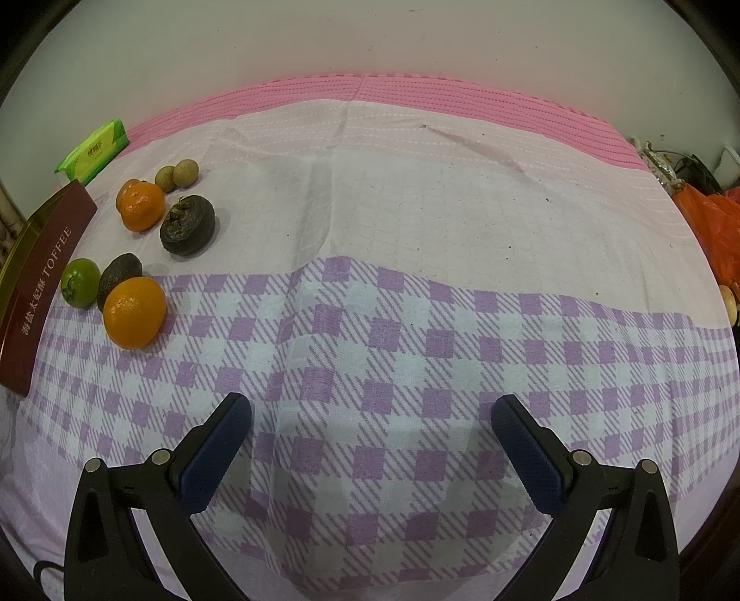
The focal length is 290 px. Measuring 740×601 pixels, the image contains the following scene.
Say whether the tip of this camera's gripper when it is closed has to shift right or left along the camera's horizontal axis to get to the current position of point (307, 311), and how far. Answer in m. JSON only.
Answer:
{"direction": "left", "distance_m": 0.030}

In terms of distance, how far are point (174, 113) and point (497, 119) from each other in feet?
1.58

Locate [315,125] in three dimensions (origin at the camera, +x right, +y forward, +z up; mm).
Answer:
(-53, 222, 177)

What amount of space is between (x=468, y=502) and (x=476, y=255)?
5.05 inches

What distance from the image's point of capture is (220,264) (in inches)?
5.87

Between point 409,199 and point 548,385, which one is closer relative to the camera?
point 548,385

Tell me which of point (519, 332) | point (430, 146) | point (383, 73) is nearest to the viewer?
point (519, 332)

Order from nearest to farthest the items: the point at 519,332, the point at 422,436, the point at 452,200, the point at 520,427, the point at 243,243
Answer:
the point at 520,427 → the point at 422,436 → the point at 519,332 → the point at 243,243 → the point at 452,200

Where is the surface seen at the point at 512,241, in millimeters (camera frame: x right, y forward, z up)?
(90, 162, 46)

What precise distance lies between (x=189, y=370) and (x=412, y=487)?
0.12 metres

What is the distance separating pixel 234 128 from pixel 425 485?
1.117 ft

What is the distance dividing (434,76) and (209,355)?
1.531 feet

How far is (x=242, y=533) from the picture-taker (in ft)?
0.28

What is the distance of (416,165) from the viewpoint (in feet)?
0.64

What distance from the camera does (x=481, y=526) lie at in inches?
3.41

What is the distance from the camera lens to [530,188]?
19.2 centimetres

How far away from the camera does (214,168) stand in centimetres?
19.5

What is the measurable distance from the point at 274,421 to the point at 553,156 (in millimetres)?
339

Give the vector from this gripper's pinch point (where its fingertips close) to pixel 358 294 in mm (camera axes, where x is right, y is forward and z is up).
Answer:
(-7, 3, 46)

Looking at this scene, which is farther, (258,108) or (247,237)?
(258,108)

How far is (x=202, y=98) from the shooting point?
0.30 metres

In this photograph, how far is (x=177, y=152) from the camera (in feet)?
0.71

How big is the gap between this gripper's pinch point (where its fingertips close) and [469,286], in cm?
7.2

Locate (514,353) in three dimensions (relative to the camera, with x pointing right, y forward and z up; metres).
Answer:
(0.067, 0.122, -0.019)

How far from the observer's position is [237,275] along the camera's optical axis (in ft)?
0.48

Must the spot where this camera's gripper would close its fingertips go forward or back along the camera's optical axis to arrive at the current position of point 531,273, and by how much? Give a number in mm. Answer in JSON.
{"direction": "forward", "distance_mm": 20}

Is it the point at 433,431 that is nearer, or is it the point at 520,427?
the point at 520,427
